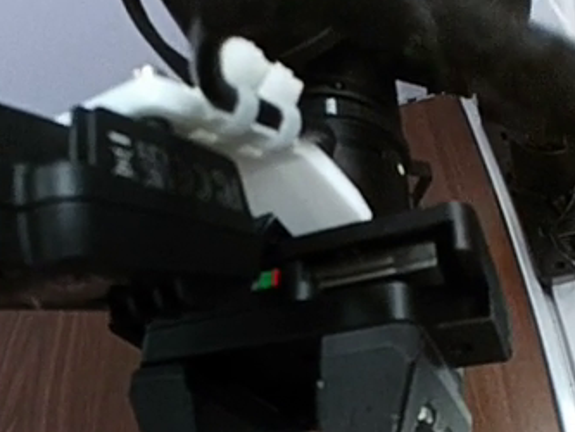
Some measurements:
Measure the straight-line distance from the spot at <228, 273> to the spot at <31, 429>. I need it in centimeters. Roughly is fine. approximately 48 centimeters
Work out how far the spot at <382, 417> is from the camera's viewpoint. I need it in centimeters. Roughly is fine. approximately 11 centimeters
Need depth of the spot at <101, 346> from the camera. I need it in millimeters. approximately 508 millimeters
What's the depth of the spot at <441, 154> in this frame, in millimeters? approximately 528 millimeters
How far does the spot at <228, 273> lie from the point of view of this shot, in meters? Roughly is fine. approximately 0.09 meters
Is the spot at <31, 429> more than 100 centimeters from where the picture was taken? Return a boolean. false
